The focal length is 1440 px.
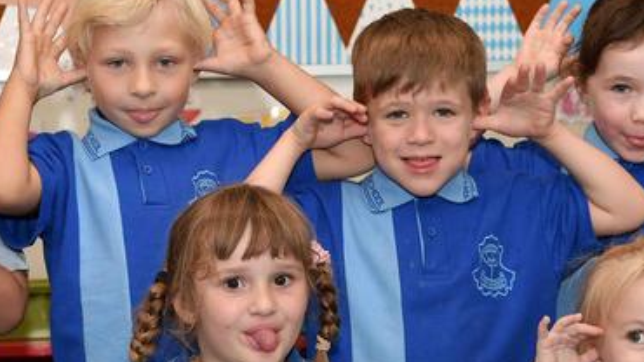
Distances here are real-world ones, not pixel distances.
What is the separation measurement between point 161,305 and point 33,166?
421 mm

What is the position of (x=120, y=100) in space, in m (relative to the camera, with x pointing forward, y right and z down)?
(2.59, -0.36, -0.15)

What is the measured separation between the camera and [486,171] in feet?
9.14

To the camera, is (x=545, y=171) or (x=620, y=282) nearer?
(x=620, y=282)

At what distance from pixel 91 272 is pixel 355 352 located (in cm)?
50

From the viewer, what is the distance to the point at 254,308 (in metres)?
2.23

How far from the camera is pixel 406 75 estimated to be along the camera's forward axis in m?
2.64

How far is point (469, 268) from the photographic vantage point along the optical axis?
262cm

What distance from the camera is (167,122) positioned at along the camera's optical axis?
266 cm

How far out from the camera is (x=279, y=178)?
260cm

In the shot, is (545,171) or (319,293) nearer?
(319,293)

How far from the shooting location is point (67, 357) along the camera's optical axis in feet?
8.57

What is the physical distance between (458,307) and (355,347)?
20 centimetres

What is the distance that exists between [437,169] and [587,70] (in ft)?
1.59

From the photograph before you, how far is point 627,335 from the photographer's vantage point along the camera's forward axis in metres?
2.43

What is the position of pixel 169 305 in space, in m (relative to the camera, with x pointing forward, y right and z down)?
(2.36, -0.25, 0.21)

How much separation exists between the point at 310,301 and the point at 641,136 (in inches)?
30.9

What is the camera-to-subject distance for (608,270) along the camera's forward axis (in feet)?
8.14

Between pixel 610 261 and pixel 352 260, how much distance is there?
18.2 inches

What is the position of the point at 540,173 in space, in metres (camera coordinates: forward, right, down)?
(2.89, 0.44, -0.02)
